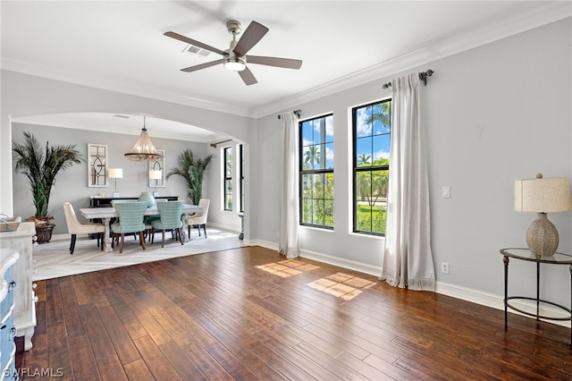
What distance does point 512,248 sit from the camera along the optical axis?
277 cm

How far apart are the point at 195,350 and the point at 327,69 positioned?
11.6ft

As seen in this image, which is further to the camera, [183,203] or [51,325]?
[183,203]

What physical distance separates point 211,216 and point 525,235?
787cm

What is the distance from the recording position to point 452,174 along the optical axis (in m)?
3.21

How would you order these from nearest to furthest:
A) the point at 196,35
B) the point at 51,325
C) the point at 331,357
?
the point at 331,357 < the point at 51,325 < the point at 196,35

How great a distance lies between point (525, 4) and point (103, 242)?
23.0 feet

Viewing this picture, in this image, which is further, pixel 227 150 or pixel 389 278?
pixel 227 150

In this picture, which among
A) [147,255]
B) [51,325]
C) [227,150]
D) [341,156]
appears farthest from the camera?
[227,150]

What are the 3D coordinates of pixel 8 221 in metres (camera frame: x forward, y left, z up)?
(2.61, 2.49, -0.28)

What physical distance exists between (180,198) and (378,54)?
706 cm

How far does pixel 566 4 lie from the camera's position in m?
2.47

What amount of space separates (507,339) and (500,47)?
2666 mm

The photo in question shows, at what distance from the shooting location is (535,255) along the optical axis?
240 cm

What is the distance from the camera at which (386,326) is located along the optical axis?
2.52 m

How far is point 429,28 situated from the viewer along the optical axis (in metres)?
2.90

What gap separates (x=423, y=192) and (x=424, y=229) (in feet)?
1.39

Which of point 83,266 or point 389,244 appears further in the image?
point 83,266

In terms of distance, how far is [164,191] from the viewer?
841cm

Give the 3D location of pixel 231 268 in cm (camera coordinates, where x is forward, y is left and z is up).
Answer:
(433, 82, -116)

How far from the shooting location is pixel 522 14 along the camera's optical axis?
2.64 metres

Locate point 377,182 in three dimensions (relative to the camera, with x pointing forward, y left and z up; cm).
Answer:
(408, -128, 11)

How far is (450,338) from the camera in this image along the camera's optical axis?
231 cm
